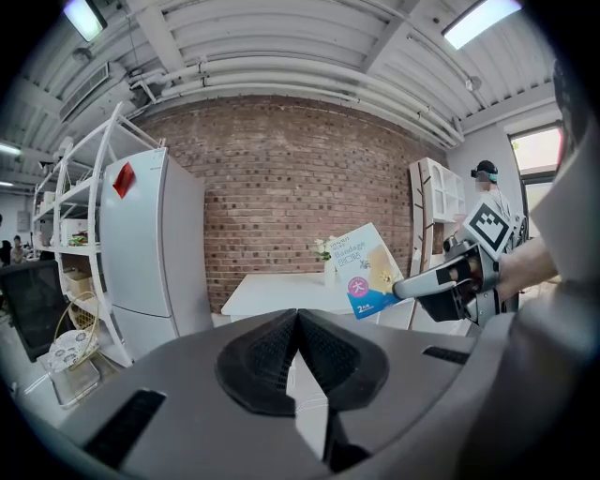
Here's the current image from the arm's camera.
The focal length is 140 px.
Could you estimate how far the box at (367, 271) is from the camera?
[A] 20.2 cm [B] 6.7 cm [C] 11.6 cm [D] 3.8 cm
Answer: [A]
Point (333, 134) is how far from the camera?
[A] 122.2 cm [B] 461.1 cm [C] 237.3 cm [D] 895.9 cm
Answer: [A]
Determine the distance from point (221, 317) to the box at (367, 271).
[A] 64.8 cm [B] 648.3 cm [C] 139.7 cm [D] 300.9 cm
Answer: [C]
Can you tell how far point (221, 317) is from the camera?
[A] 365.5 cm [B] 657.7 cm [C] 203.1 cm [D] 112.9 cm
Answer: [D]
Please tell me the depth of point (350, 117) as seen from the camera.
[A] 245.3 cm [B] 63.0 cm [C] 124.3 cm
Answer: [C]
